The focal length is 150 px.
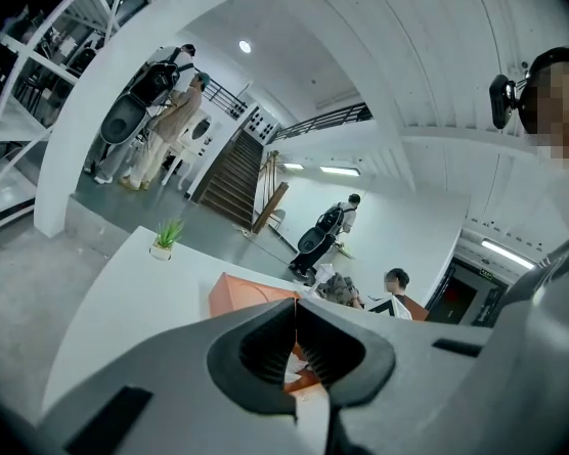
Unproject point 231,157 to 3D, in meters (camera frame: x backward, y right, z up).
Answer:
(-4.206, -1.563, 2.044)

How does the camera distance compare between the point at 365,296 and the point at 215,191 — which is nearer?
the point at 365,296

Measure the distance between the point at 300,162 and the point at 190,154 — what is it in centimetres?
339.6

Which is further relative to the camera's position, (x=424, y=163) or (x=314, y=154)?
(x=314, y=154)

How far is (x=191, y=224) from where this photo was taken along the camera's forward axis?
1851mm

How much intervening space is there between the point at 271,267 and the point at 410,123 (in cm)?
278.5

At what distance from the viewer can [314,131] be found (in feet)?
10.520

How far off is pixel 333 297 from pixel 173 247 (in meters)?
1.704

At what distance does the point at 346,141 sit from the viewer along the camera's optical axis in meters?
2.460

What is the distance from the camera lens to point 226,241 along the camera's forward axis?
6.982 ft

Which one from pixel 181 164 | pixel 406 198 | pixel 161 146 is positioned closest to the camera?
pixel 161 146

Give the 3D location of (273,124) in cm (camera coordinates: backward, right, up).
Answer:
(-736.6, -61.7, 555.7)

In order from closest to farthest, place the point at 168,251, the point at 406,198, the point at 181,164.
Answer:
the point at 168,251
the point at 406,198
the point at 181,164

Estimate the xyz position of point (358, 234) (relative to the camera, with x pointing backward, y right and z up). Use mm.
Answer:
(-2719, 1393, -138)

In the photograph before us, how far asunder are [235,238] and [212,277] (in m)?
2.116

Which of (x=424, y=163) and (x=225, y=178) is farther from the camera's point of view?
(x=225, y=178)

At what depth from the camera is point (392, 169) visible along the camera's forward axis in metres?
2.424

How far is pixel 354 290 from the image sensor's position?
61.53 inches

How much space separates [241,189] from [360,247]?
3018 millimetres

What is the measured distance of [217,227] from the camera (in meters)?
2.336

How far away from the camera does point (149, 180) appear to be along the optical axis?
1.572 metres

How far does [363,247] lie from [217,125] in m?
6.312

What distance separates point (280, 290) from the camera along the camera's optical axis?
41.7 cm
